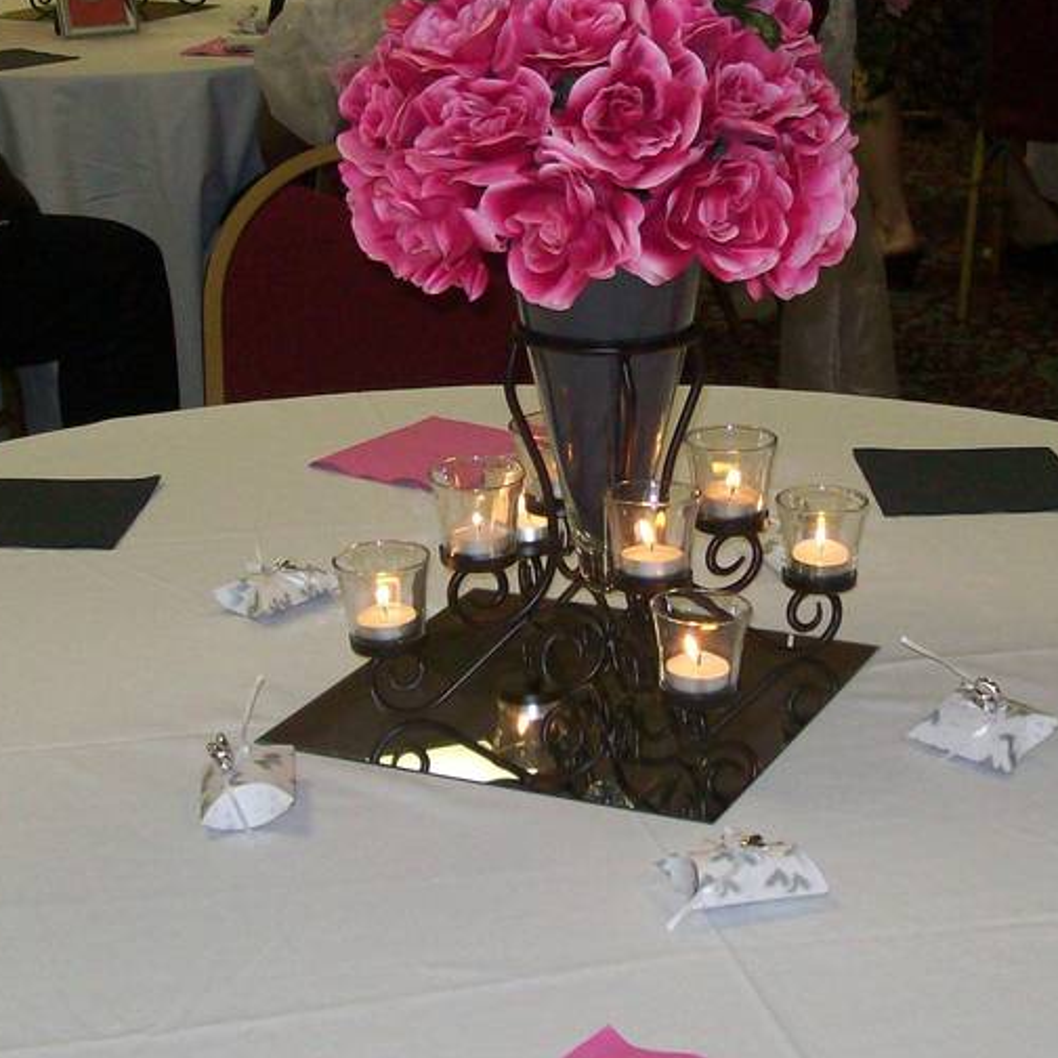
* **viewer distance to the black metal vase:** 210 cm.
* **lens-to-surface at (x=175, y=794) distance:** 196 cm.
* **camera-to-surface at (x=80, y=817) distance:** 193 cm.
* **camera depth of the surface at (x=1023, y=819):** 192 cm.
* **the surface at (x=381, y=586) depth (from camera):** 204 cm.
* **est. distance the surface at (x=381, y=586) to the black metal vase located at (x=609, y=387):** 22 cm.
